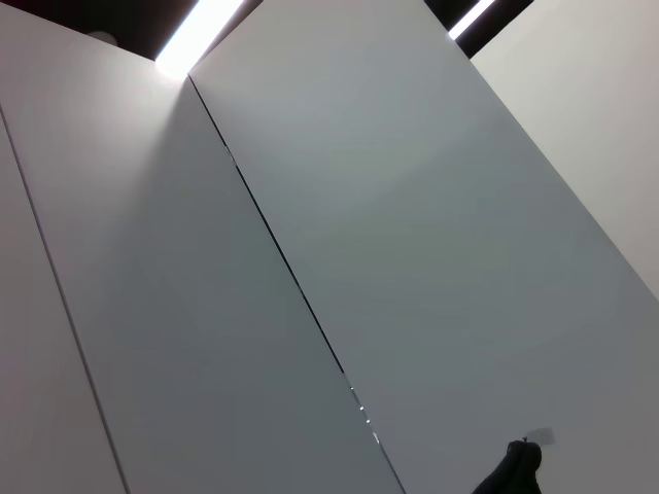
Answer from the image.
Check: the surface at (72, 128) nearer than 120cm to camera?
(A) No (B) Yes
(B) Yes

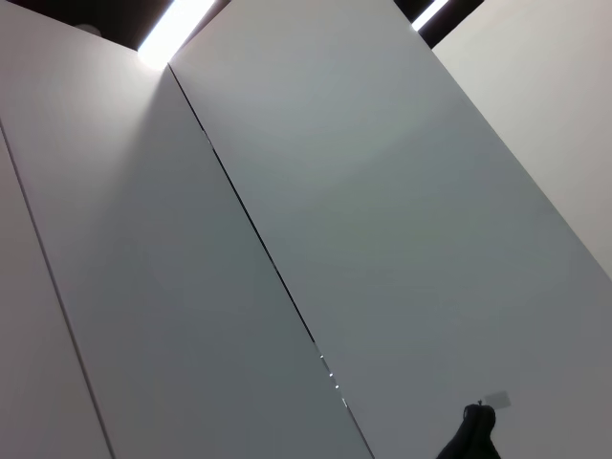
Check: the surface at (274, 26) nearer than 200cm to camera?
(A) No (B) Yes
(B) Yes

